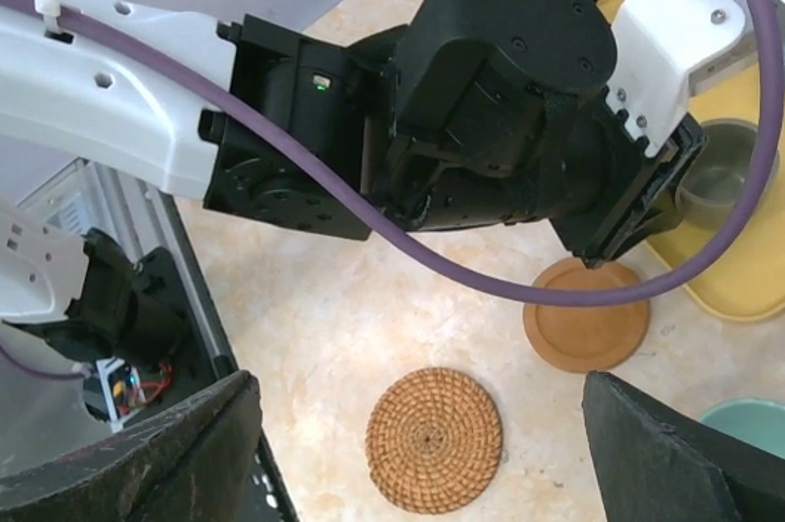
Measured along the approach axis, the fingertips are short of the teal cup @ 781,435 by 6.7 cm.
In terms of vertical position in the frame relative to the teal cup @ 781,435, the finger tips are further up.
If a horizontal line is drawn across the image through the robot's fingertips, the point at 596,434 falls below it.
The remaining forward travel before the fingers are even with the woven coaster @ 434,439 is 11.7 cm.
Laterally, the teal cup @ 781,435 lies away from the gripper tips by 19.4 cm to the right.
